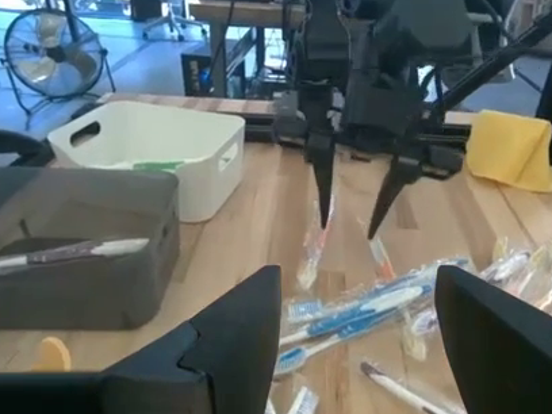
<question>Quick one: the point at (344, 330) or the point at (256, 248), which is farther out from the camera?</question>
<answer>Probably the point at (256, 248).</answer>
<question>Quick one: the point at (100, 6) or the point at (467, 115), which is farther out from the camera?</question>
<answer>Probably the point at (100, 6).</answer>
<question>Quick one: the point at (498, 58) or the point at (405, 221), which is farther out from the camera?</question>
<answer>Probably the point at (498, 58).</answer>
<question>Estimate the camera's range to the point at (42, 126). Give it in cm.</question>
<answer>Depth: 279.2 cm.</answer>
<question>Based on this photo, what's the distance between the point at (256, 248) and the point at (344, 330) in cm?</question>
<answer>About 14.4 cm, straight-line.</answer>
